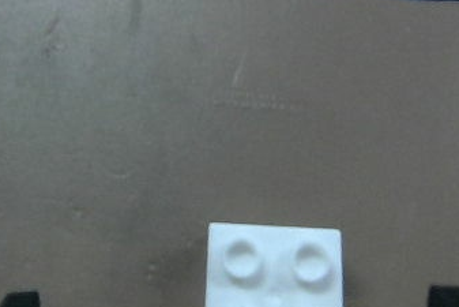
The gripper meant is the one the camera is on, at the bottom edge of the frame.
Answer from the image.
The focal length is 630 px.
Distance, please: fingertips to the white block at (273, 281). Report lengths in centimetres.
1.7
